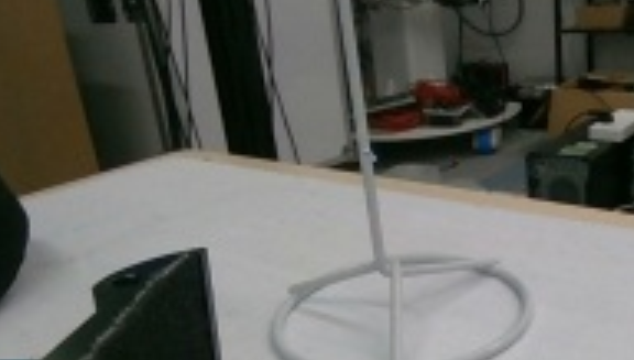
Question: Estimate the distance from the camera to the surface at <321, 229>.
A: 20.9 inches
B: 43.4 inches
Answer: A

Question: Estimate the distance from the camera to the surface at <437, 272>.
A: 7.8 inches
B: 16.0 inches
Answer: B

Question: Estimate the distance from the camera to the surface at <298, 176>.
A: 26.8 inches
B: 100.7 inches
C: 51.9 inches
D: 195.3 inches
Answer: A

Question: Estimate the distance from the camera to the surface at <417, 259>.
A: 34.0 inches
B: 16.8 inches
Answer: B

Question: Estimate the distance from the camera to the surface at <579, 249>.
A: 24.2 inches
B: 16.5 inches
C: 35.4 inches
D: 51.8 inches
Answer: B

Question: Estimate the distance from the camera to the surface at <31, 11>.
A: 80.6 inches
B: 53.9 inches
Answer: A

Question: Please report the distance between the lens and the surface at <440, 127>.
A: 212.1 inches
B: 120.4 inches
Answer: B

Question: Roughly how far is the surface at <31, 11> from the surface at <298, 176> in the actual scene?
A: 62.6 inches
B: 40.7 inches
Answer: A

